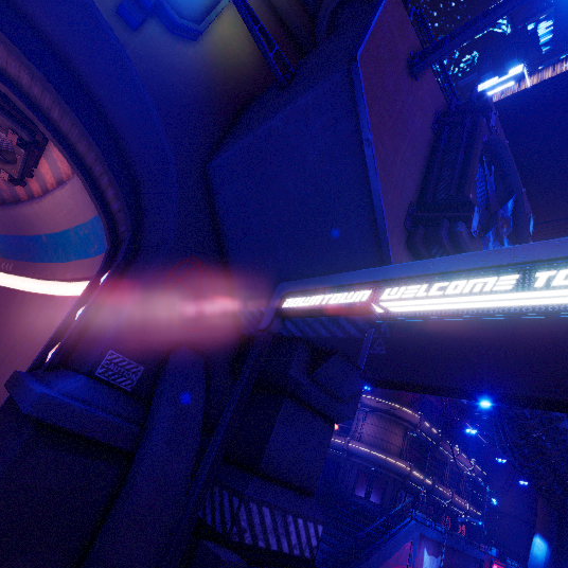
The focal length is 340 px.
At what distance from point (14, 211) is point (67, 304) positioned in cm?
771

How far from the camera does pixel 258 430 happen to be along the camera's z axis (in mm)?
7903

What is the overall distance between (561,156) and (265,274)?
75432 millimetres

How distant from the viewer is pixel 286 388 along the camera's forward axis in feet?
26.2

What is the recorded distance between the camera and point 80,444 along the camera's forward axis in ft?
20.8

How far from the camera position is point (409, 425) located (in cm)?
3134

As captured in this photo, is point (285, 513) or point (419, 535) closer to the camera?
point (285, 513)

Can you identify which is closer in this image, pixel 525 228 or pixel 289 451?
pixel 289 451

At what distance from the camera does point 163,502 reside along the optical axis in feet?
19.8

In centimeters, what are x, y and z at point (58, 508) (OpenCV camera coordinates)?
(-423, 422, 597)

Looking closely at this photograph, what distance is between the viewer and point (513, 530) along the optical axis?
125 feet

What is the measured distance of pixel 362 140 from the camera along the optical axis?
612cm

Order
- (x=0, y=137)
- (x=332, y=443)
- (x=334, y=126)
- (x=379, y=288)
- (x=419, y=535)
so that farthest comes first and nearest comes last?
(x=332, y=443) > (x=419, y=535) > (x=0, y=137) > (x=334, y=126) > (x=379, y=288)

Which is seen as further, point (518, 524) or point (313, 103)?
point (518, 524)

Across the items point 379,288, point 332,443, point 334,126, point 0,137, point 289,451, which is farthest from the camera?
point 332,443

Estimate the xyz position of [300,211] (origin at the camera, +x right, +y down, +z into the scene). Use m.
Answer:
(0.34, -1.55, 7.46)

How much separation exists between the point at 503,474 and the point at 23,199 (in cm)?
5491

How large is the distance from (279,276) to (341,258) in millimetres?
1889

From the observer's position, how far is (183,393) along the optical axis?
293 inches

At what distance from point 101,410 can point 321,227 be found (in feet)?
19.3

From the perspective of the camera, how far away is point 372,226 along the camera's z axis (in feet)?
20.8

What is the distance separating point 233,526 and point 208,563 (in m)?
0.88

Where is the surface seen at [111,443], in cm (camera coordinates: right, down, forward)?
(-345, 320, 648)
